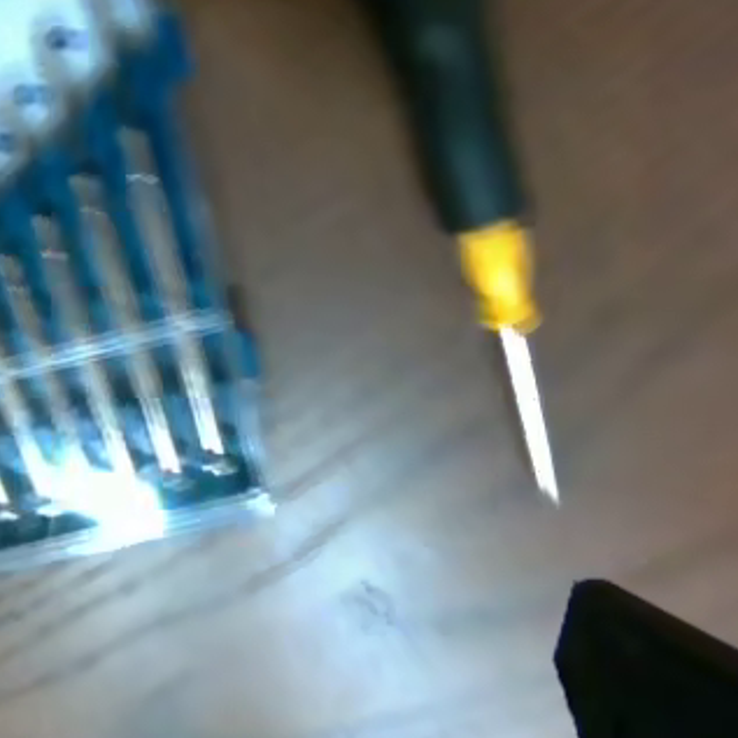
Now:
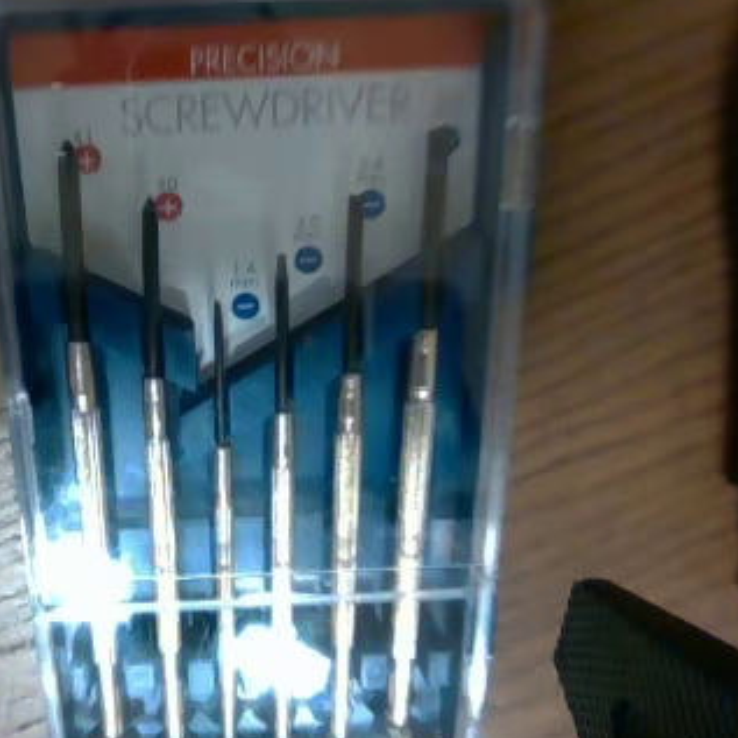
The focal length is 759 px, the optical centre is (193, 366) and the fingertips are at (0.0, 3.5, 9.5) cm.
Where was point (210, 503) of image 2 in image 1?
[9, 298]
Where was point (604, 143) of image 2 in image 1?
out of view
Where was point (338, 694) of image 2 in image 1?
[159, 435]
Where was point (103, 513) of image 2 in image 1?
out of view
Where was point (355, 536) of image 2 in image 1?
[128, 300]
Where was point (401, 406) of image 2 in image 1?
[128, 191]
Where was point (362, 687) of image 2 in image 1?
[176, 430]
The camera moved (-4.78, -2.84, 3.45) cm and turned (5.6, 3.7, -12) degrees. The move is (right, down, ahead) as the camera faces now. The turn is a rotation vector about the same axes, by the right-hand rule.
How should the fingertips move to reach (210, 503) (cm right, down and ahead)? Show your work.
Match in image 1: (9, 298)
Lens distortion: small
With the camera's turn undone = (9, 298) rotated by (-5.6, -3.7, 12) degrees = (-31, 329)
Parallax in x = -31 - 210 = -241 px
Pixels from centre = -31 - 193 = -224 px
Depth = (focal length * move right - pixels from centre * move ahead) / parallax = (759 * (-4.78) - (-224) * 3.45) / (-241) = (-3628.02 - (-772.8)) / (-241) = -2855.22 / (-241) = 11.8 cm
Right of the camera = (x - centre x) * depth / focal length = (210 - 193) * 11.8 / 759 = 0.3 cm
Down from the camera = (y - centre y) * depth / focal length = (503 - 366) * 11.8 / 759 = 2.1 cm
From the fingertips = (right, down, depth) - fingertips = (0.3, 2.1, 11.8) - (0.0, 3.5, 9.5) = (0.3, -1.4, 2.3) cm
If I closed now, would that point be between the fingertips? no
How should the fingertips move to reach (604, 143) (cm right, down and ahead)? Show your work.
Match in image 1: out of view, so can't triangulate
Depth ~ 11.0 cm
Right of the camera = (x - centre x) * depth / focal length = (604 - 193) * 11.0 / 759 = 6.0 cm
Down from the camera = (y - centre y) * depth / focal length = (143 - 366) * 11.0 / 759 = -3.2 cm
From the fingertips = (right, down, depth) - fingertips = (6.0, -3.2, 11.0) - (0.0, 3.5, 9.5) = (6.0, -6.7, 1.5) cm
If I closed now, would that point be between the fingertips? no
